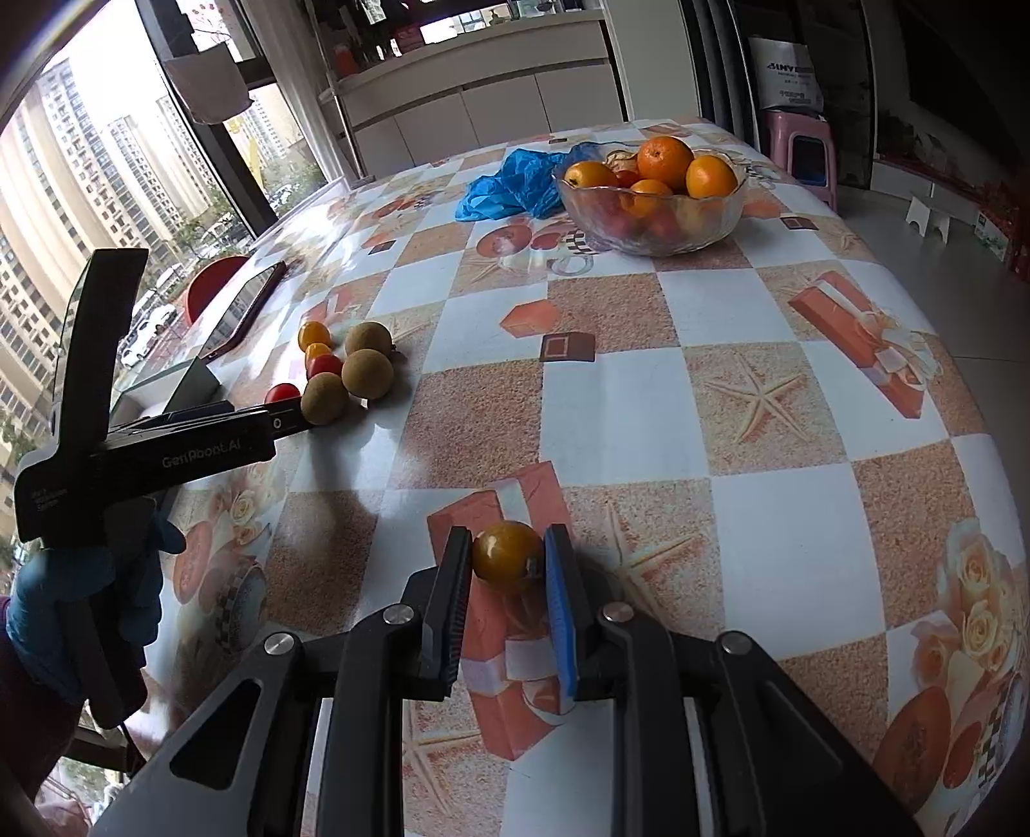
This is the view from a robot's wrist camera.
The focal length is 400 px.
1. How much is the width of the yellow tomato at pixel (509, 555)?
Options: 2 centimeters | 5 centimeters | 1 centimeter | 10 centimeters
2 centimeters
